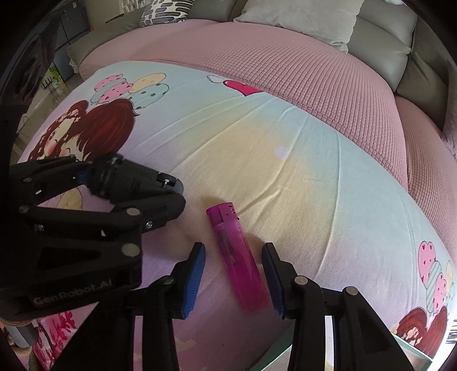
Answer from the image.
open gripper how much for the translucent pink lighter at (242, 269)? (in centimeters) About 2.0 centimeters, judging by the image.
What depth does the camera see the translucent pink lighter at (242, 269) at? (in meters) About 0.110 meters.
